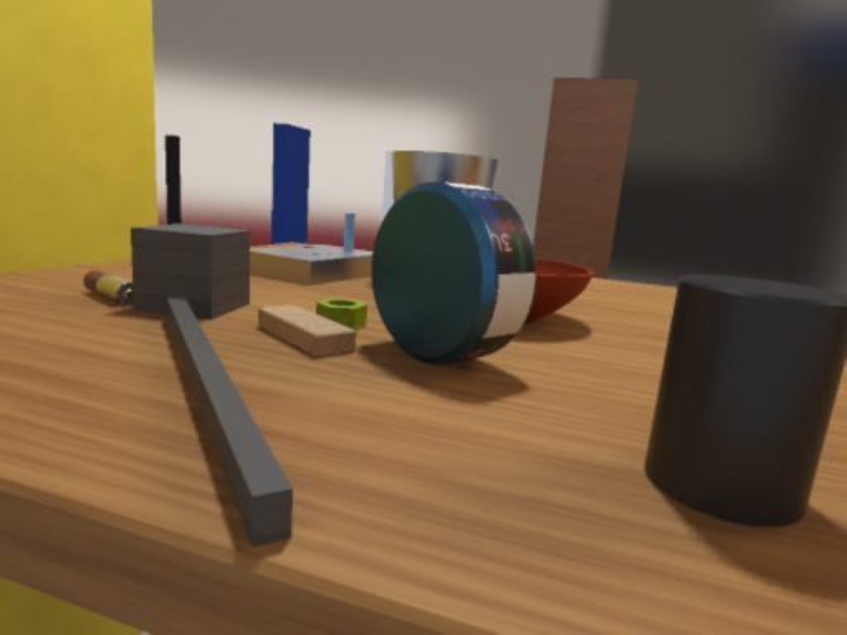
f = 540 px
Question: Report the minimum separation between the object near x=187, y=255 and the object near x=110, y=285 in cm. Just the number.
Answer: 0.6

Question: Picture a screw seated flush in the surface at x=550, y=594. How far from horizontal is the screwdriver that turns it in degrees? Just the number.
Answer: 90

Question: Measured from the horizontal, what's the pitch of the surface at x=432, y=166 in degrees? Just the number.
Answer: 83

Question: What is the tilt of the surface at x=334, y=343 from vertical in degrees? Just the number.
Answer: 1

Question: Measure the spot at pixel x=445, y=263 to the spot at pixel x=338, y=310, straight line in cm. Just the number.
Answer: 9.0

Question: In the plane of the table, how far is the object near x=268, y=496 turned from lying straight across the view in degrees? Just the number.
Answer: 61

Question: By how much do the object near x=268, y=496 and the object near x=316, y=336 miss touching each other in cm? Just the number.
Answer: 3.5

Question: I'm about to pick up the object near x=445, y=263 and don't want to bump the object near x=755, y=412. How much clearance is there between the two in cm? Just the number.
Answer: 7.4

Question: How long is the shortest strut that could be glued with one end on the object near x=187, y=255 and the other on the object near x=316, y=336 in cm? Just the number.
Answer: 3.0

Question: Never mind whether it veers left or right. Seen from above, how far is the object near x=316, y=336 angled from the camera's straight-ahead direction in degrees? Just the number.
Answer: 42

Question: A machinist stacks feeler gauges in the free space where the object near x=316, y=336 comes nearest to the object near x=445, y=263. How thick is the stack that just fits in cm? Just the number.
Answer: 1.6

